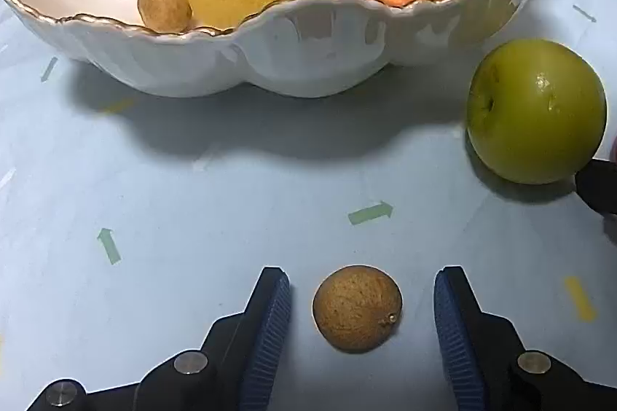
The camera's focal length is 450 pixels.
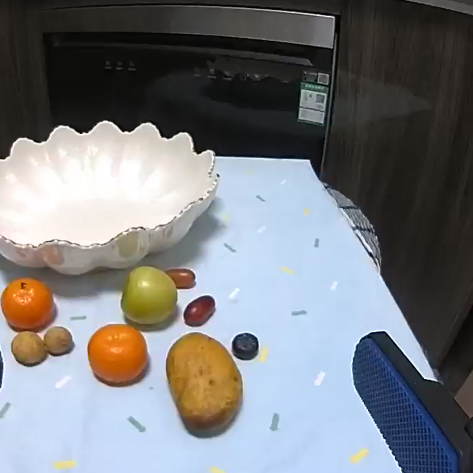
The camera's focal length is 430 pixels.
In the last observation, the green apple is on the left.
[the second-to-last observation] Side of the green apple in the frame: right.
